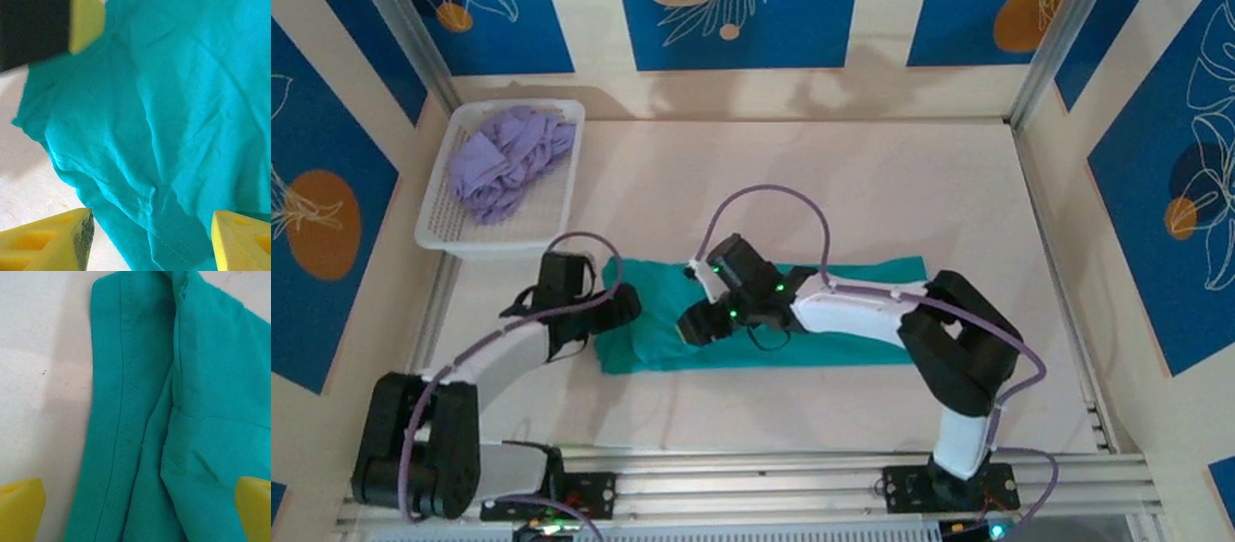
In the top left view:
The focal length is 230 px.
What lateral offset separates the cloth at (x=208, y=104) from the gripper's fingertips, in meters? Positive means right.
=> 0.035
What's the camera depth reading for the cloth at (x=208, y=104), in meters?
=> 0.143
